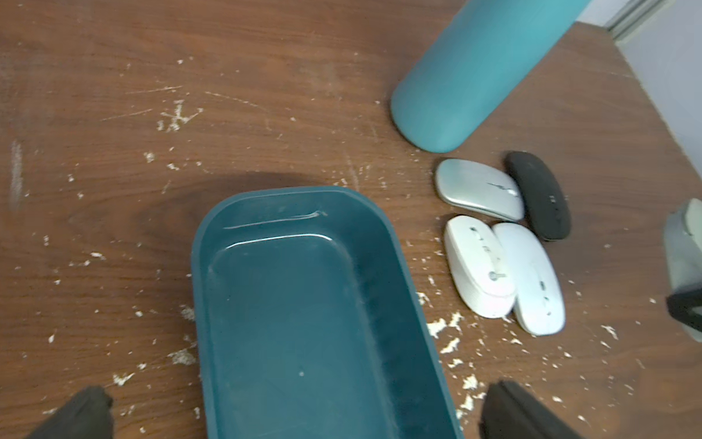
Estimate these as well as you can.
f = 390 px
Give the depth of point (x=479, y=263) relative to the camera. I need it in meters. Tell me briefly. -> I'd say 0.403 metres.
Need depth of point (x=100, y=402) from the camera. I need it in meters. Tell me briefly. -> That's 0.093 metres.
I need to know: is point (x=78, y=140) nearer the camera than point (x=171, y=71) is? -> Yes
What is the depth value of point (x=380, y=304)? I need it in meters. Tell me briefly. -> 0.340 metres from the camera.
